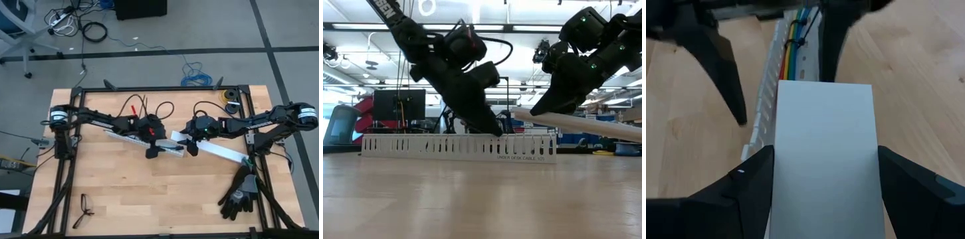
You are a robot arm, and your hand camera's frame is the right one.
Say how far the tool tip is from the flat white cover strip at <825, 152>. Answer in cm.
The flat white cover strip at <825, 152> is 0.6cm away.
